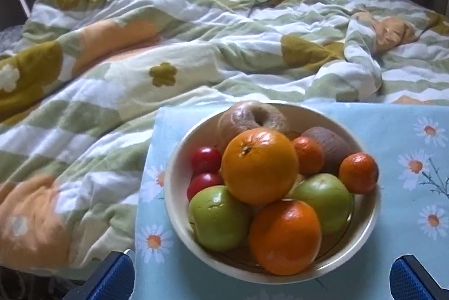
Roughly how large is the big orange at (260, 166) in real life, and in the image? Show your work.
Physical size ≈ 5.6 cm
Edges: (223, 178), (296, 155)
Size in pixels = sqrt((296 - 223)^2 + (178 - 155)^2) = 77 px
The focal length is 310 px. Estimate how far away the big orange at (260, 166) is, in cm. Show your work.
Depth = focal length * physical size / size in pixels = 310 * 5.6 / 77 = 22.5 cm
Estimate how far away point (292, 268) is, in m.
0.21
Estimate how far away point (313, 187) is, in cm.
25.0
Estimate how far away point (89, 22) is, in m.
0.72
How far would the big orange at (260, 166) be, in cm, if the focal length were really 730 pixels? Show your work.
Depth = focal length * physical size / size in pixels = 730 * 5.6 / 77 = 53.1 cm
